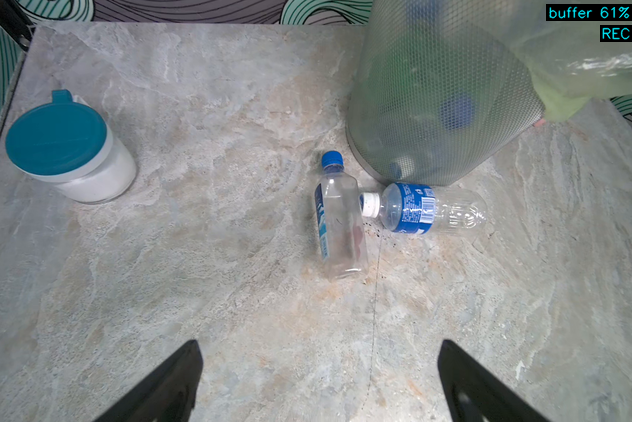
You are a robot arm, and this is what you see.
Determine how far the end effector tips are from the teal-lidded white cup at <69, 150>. 0.318 metres
